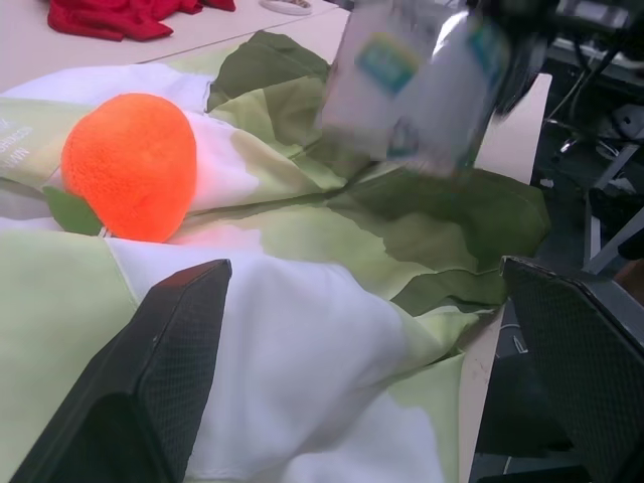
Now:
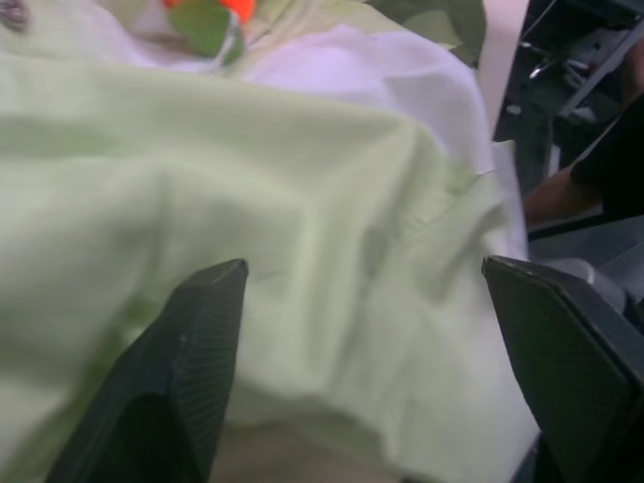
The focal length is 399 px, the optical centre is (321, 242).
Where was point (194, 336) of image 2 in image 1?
on the gripper
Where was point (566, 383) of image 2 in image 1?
on the gripper
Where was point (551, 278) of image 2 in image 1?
on the gripper
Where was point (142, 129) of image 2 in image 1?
hidden
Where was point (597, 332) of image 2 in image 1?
on the gripper
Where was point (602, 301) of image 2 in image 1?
on the gripper
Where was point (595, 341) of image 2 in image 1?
on the gripper
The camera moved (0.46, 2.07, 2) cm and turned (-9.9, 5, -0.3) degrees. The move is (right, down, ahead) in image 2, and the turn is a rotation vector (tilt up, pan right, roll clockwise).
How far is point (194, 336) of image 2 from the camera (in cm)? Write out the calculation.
In image 1: it moves with the camera, so can't triangulate
Depth by eye ~ 6.7 cm
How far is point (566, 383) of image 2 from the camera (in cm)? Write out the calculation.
In image 1: it moves with the camera, so can't triangulate
Depth by eye ~ 7.0 cm
